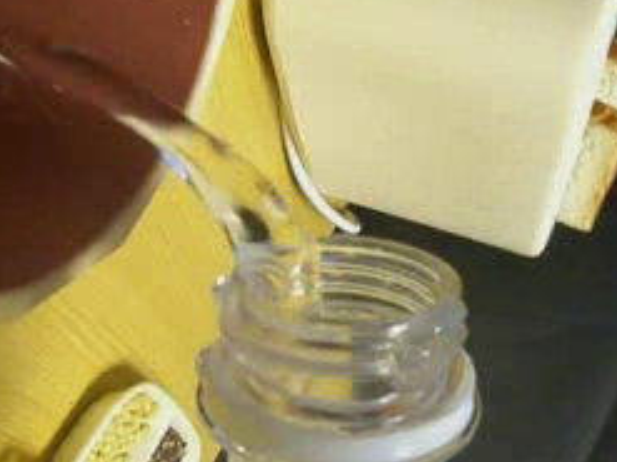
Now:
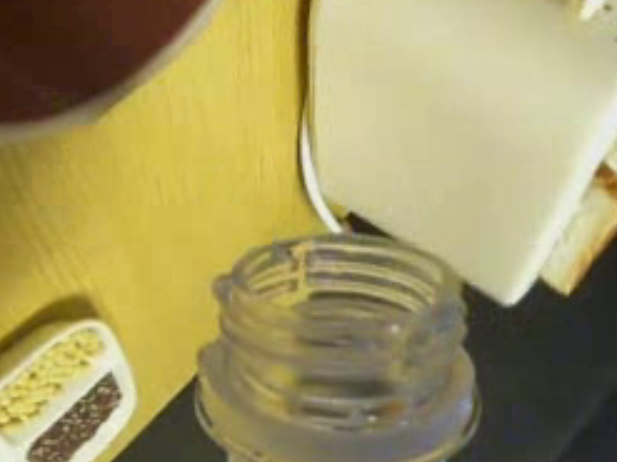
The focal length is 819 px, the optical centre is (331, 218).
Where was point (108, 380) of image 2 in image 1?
[170, 434]
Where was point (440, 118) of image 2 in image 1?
[425, 98]
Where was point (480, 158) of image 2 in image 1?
[473, 127]
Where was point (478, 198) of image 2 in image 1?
[480, 165]
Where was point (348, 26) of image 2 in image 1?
[308, 30]
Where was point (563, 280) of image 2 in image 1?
[582, 219]
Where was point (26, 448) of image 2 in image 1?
out of view
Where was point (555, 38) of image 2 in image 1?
out of view
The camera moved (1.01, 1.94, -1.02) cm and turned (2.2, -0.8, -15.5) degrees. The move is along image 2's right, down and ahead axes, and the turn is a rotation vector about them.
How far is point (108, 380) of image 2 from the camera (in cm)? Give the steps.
Match in image 1: (170, 434)
Lens distortion: too large to triangulate
Depth ≈ 43.1 cm
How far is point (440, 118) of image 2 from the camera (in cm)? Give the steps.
Match in image 1: (425, 98)
Lens distortion: too large to triangulate
Depth ≈ 38.0 cm
